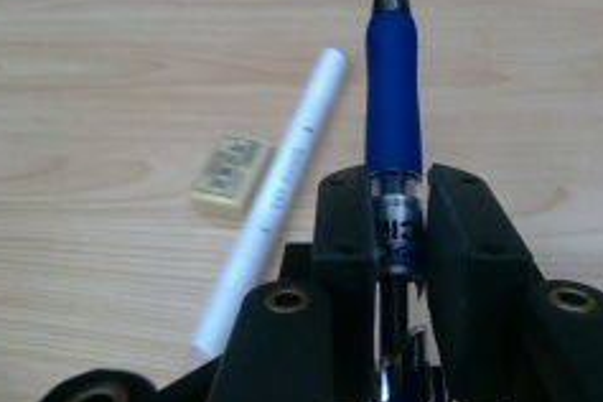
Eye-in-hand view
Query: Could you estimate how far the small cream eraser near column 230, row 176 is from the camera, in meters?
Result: Approximately 0.209 meters.
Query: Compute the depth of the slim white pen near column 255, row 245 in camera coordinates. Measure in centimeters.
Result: About 19.2 centimeters.
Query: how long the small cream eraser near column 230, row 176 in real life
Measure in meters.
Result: Roughly 0.034 meters.
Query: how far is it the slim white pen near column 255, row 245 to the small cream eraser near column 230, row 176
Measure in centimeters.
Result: Around 3.2 centimeters, point to point.
